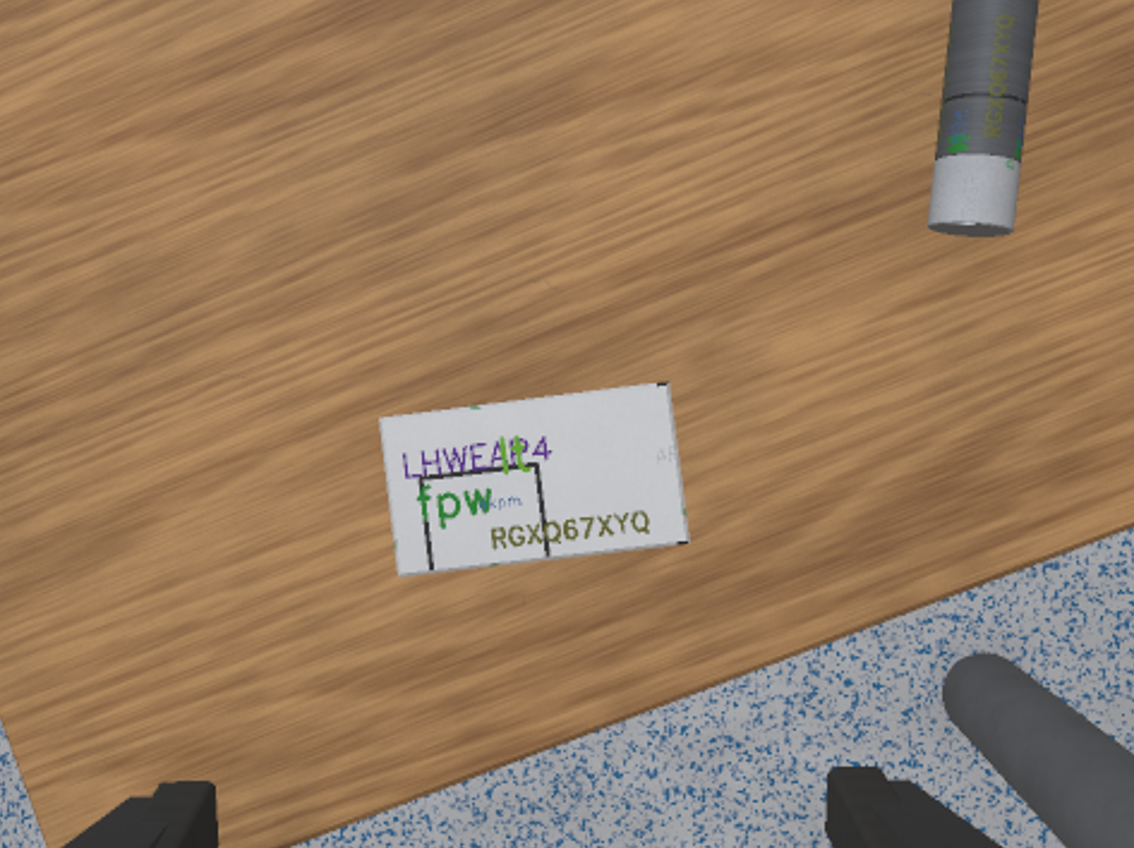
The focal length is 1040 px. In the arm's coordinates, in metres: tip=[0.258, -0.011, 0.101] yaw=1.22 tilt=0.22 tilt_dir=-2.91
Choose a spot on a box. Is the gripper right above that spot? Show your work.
Box: at (533, 480)
Spot straight below the gripper: (598, 564)
Gap right in the picture ≈ -0.010 m
Gap up in the picture ≈ 0.029 m
Picture right, in the arm's axes = (cos(yaw), sin(yaw)) = (cos(1.22), sin(1.22)) = (0.344, 0.939)
Picture up, in the arm's axes = (-sin(yaw), cos(yaw)) = (-0.939, 0.344)
Move = gap right × picture right + gap up × picture up = -0.010 × (0.344, 0.939) + 0.029 × (-0.939, 0.344) = (-0.031, 0.001) m
Target = tip + move = (0.258, -0.011) + (-0.031, 0.001) = (0.227, -0.010) m
Distance to move = √((-0.031)² + 0.001²) = 0.031 m
Lined up (within 0.02 m)? 0.031 ≥ 0.02, so no
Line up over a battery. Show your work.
Battery: at (986, 92)
Spot straight below the gripper: (598, 564)
Gap right in the picture ≈ 0.099 m
Gap up in the picture ≈ 0.122 m
Picture right, in the arm's axes = (cos(yaw), sin(yaw)) = (cos(1.22), sin(1.22)) = (0.344, 0.939)
Picture up, in the arm's axes = (-sin(yaw), cos(yaw)) = (-0.939, 0.344)
Move = gap right × picture right + gap up × picture up = 0.099 × (0.344, 0.939) + 0.122 × (-0.939, 0.344) = (-0.081, 0.135) m
Target = tip + move = (0.258, -0.011) + (-0.081, 0.135) = (0.177, 0.124) m
Distance to move = √((-0.081)² + 0.135²) = 0.157 m
Lined up before moving (within 0.02 m)? 0.157 ≥ 0.02, so no
